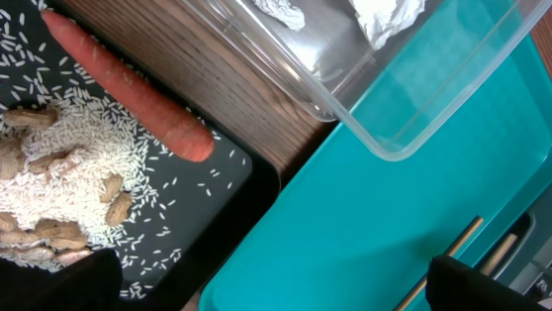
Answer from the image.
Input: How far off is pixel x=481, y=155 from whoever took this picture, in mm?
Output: It's roughly 364 millimetres from the lens.
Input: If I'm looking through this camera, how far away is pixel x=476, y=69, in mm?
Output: About 189 millimetres.
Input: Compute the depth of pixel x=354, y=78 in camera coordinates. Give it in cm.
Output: 26.8 centimetres or so.
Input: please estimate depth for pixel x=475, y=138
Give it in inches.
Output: 13.8 inches or so.
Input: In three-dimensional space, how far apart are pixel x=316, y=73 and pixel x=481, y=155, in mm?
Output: 237 millimetres or so.
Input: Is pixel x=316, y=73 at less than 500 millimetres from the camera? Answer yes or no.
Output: Yes
